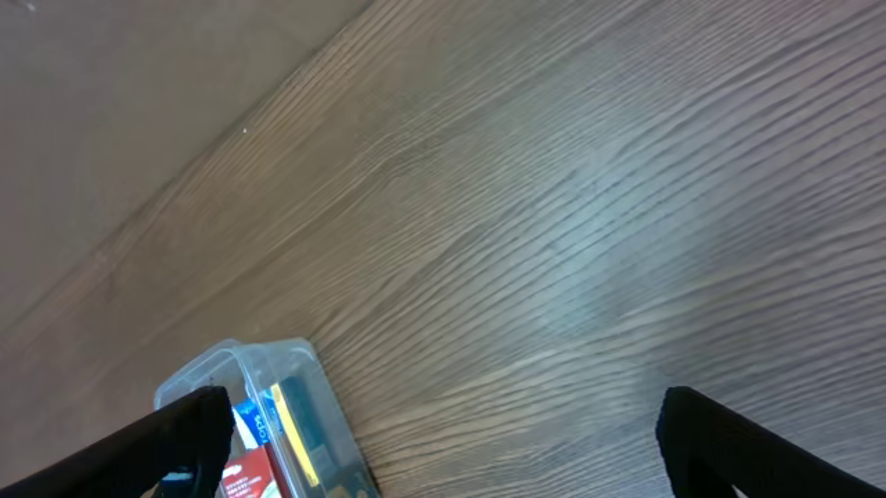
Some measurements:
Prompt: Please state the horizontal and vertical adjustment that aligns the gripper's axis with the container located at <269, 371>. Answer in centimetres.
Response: left: 16.3 and down: 21.2

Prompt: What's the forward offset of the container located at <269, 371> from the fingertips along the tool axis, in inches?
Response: 10.4

